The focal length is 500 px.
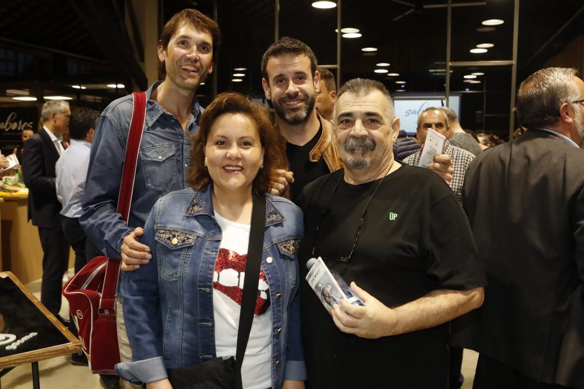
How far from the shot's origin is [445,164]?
1.94 metres

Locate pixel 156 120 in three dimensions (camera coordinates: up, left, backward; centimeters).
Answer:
(29, 54, -200)

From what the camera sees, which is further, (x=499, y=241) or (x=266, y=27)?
(x=266, y=27)

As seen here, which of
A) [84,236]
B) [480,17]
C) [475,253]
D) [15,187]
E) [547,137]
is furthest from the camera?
[480,17]

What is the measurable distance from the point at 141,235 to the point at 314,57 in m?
1.24

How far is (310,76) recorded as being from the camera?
7.66 feet

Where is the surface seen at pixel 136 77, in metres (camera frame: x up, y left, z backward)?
(1.95, 2.59, -8.37)

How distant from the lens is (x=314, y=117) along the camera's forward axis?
2.41 metres

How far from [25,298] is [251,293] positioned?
1095mm

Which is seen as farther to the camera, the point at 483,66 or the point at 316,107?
the point at 483,66

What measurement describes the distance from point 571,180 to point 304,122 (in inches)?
43.4

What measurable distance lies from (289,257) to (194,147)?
1.66ft

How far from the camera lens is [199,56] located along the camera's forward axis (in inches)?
81.1

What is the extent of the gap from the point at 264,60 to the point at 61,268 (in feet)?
9.85

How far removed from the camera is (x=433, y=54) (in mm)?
9148

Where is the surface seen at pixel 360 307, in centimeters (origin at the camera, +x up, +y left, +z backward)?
(-30, -18, -134)

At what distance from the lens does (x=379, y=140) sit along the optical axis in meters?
1.66

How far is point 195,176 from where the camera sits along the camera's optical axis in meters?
1.72

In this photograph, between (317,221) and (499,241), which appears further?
(499,241)

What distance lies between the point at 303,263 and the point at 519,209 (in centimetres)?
91

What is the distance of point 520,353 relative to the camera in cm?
197

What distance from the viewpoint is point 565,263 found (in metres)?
1.87

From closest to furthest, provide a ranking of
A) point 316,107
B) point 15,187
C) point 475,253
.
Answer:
point 475,253
point 316,107
point 15,187
